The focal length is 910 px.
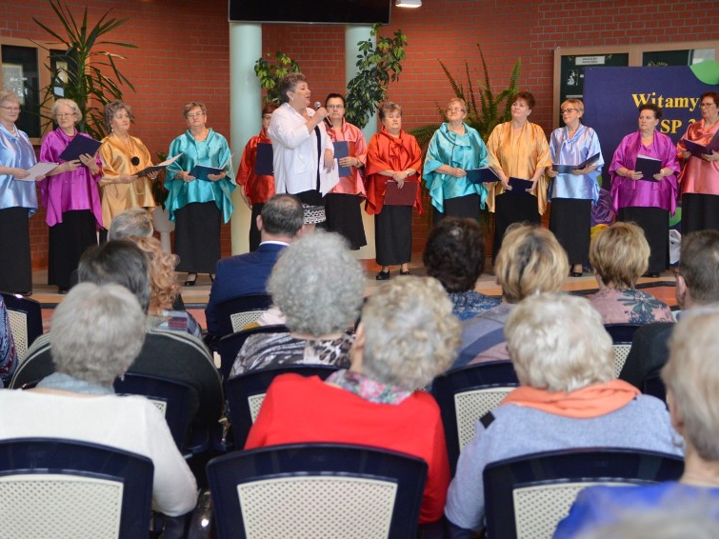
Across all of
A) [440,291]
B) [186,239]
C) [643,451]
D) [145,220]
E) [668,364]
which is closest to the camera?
[668,364]

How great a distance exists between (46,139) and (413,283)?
552 cm

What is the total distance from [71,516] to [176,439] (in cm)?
54

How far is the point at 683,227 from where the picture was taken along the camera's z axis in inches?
322

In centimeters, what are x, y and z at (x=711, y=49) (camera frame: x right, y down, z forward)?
(343, -214, 896)

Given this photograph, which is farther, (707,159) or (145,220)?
(707,159)

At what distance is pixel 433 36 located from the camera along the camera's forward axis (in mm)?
9698

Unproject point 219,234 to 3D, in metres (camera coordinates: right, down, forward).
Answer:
(-1.19, -0.30, 7.76)

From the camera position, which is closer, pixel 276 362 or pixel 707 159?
pixel 276 362

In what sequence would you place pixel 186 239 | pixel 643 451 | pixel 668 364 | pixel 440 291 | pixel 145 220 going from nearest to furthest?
1. pixel 668 364
2. pixel 643 451
3. pixel 440 291
4. pixel 145 220
5. pixel 186 239

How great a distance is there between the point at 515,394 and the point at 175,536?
0.83 metres

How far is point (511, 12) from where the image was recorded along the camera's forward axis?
9614 mm

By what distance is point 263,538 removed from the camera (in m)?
1.71

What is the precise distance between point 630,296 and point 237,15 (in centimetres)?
571

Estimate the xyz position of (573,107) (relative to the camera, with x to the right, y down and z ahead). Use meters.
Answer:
(1.81, -1.37, 7.74)

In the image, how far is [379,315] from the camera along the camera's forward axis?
6.36ft

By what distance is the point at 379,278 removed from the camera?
796 centimetres

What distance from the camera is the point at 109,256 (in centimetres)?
272

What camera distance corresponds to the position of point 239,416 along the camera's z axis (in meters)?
2.29

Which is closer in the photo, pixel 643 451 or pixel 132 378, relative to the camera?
pixel 643 451

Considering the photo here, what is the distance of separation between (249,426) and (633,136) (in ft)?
21.1

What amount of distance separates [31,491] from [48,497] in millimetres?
32

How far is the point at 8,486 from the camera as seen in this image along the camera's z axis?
5.58ft
